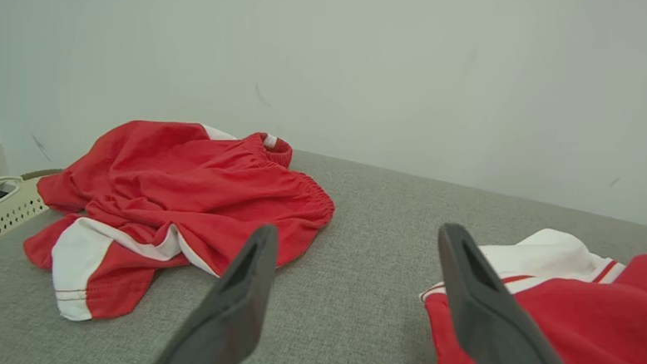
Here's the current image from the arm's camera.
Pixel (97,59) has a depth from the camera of 681 mm.
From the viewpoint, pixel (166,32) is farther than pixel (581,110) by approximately 100 mm.
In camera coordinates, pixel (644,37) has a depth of 490 mm.
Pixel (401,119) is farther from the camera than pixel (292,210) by 299 mm.
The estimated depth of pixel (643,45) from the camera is 494 mm.
